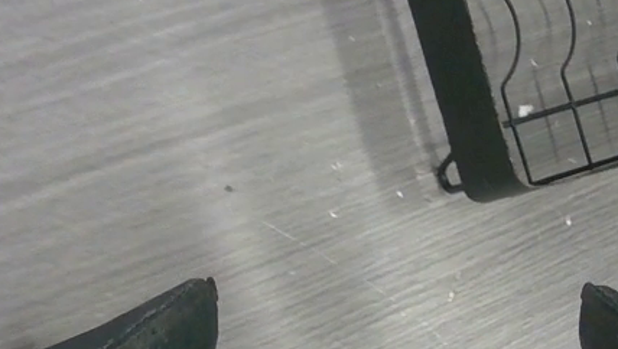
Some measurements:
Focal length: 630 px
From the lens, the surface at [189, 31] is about 29 centimeters away.
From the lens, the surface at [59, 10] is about 29 centimeters away.
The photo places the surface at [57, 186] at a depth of 28 centimeters.
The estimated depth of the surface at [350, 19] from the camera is 31 centimeters.
